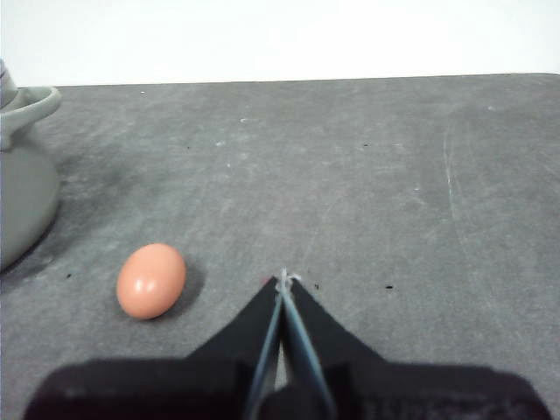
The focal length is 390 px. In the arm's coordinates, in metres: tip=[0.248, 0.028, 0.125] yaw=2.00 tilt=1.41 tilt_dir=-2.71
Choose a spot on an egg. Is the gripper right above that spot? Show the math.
Egg: at (150, 281)
Going straight down, the gripper lands: below the image
Offset right in the image ~ -0.091 m
Offset up in the image ~ 0.097 m
Image right, in the arm's axes = (cos(yaw), sin(yaw)) = (cos(2.00), sin(2.00)) = (-0.416, 0.909)
Image up, in the arm's axes = (-sin(yaw), cos(yaw)) = (-0.909, -0.416)
Move = offset right * image right + offset up * image up = -0.091 * (-0.416, 0.909) + 0.097 * (-0.909, -0.416) = (-0.050, -0.123) m
Target = tip + move = (0.248, 0.028) + (-0.050, -0.123) = (0.198, -0.095) m
Length of the move = sqrt((-0.050)**2 + (-0.123)**2) = 0.133 m
Lined up (within 0.02 m)? 0.133 >= 0.02, so no
